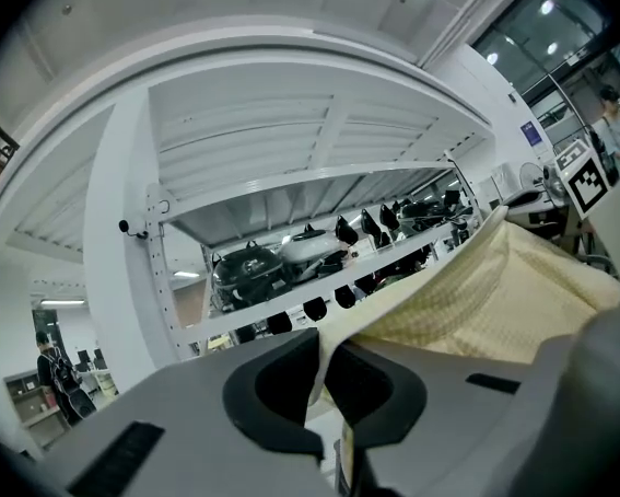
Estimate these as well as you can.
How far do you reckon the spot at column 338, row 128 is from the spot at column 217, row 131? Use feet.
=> 3.9 feet
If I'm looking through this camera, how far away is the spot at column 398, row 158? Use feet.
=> 9.3 feet
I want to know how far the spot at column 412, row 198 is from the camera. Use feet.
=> 5.1 feet
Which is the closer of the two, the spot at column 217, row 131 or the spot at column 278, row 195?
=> the spot at column 278, row 195
